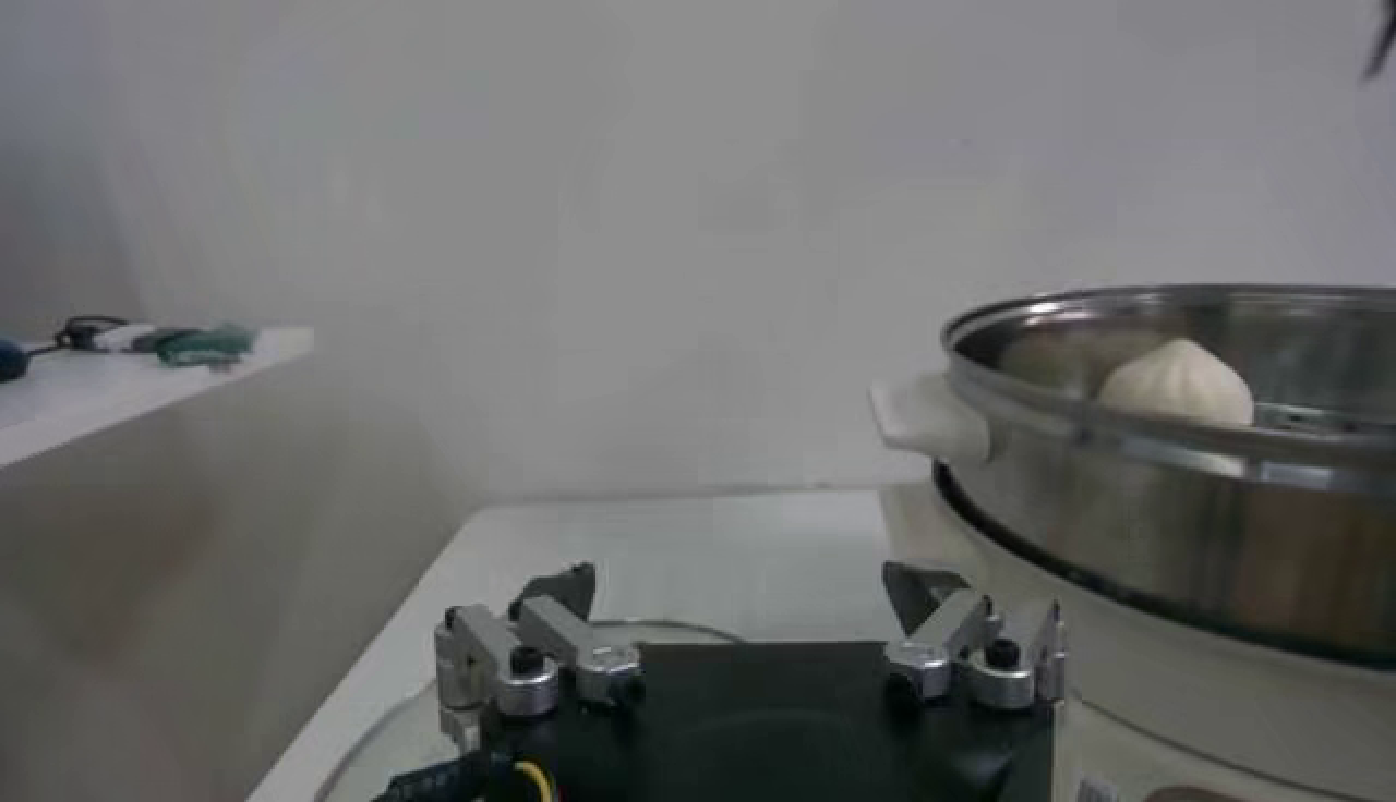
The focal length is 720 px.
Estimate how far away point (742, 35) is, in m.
0.61
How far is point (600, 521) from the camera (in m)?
0.69
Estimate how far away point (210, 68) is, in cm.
63.9
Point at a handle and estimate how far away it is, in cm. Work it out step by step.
Position in the image: (932, 423)
Edge pixels: (875, 418), (984, 418)
Size in the image = 984 - 875 = 109 px
Actual size ≈ 4.8 cm
Distance = focal length × actual size / size in the image = 720 × 4.8 / 109 = 31.7 cm
